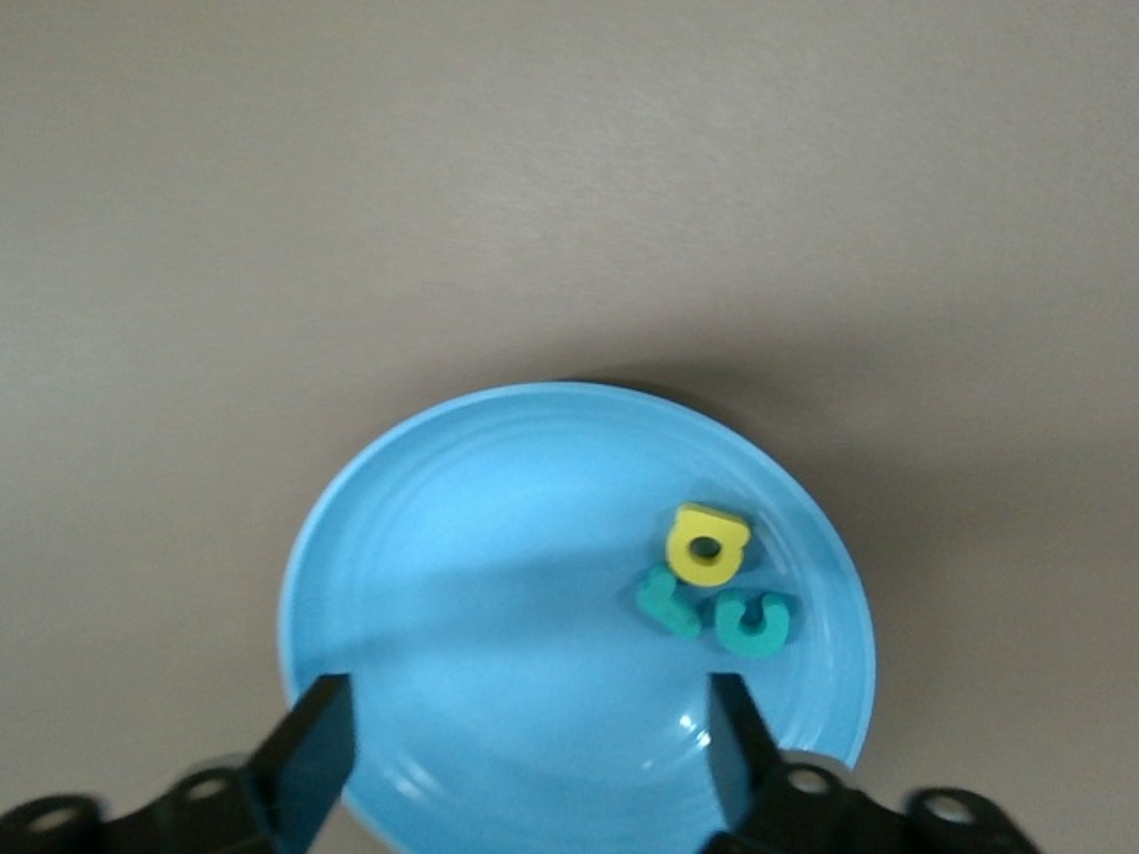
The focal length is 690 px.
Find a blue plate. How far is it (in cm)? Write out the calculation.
Location: (468, 561)
Opposite edges: (282, 618), (869, 618)
Apparent span = 869 - 282 = 587 px
Physical span ≈ 19.3 cm
Depth = focal length × physical span / apparent span = 690 × 19.3 / 587 = 22.7 cm
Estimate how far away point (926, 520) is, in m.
0.231
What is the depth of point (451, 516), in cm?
24.0
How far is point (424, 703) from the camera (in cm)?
25.8
